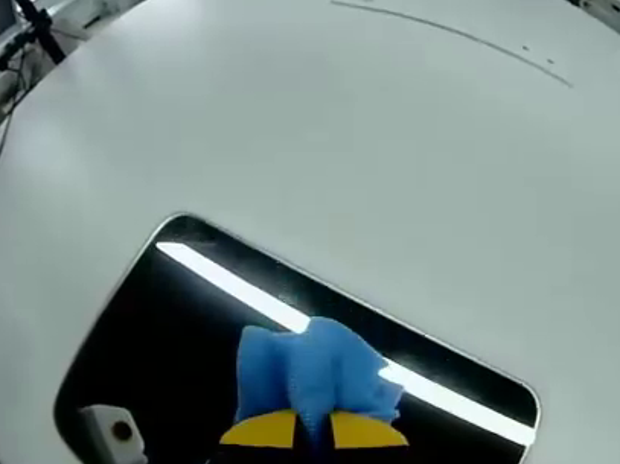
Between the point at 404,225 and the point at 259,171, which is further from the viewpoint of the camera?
the point at 259,171

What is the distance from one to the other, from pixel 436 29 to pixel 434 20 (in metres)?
0.031

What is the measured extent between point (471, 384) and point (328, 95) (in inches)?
8.44

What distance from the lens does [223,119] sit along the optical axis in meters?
0.229

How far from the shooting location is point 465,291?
15.1 cm

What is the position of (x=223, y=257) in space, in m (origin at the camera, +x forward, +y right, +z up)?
(0.165, -0.046, -0.013)

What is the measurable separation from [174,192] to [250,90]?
11.0 cm

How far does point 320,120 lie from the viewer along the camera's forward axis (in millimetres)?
217

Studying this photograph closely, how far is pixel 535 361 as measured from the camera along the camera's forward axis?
0.128 meters

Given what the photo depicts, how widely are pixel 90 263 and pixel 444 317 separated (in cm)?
21.6

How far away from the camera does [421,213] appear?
0.573ft

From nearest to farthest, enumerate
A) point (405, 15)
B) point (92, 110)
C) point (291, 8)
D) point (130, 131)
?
point (130, 131) < point (92, 110) < point (405, 15) < point (291, 8)

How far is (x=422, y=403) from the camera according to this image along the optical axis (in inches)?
4.77

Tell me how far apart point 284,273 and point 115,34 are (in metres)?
0.550

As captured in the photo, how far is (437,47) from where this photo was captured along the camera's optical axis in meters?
0.268

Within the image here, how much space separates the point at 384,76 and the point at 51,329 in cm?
31.5

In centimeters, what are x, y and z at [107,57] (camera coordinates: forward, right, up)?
(35.0, -28.8, 26.7)

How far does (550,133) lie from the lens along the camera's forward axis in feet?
0.677

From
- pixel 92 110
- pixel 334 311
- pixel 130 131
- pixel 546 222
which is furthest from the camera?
pixel 92 110

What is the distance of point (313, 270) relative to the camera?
162 millimetres

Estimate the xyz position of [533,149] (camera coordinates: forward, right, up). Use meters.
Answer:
(0.197, 0.170, 0.068)

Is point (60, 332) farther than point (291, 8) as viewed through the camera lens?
No

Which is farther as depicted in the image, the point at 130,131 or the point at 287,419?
the point at 130,131
